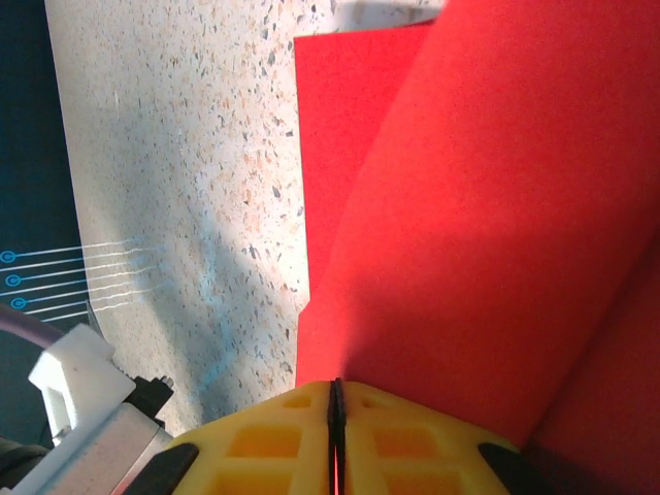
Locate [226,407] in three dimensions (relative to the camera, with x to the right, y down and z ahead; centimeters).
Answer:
(-4.7, 7.0, 18.0)

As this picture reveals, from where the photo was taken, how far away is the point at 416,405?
0.247 feet

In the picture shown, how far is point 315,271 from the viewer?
0.10m

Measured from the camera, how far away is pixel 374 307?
0.276ft

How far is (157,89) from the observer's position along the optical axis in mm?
186

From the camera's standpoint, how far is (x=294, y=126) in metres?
0.10

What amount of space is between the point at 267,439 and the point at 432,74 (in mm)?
68

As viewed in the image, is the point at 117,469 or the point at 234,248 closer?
the point at 117,469

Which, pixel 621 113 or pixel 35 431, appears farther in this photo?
pixel 35 431

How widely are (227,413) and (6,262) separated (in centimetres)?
56.4

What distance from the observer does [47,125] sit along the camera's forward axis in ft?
1.74

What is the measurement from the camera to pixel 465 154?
0.208 ft

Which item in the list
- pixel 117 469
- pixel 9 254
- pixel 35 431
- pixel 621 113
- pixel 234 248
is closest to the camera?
pixel 621 113

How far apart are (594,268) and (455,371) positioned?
30 mm

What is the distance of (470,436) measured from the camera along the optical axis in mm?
64

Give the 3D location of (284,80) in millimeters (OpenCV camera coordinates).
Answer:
(-12, -44, 103)

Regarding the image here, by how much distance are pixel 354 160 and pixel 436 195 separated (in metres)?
0.02

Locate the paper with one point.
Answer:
[485,206]
